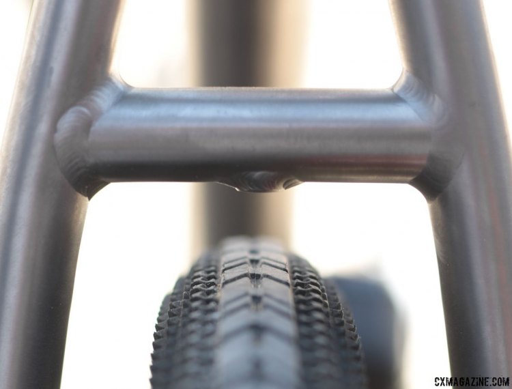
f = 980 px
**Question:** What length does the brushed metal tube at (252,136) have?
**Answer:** 7.2 centimetres

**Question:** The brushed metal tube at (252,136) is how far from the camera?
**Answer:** 18.2 centimetres

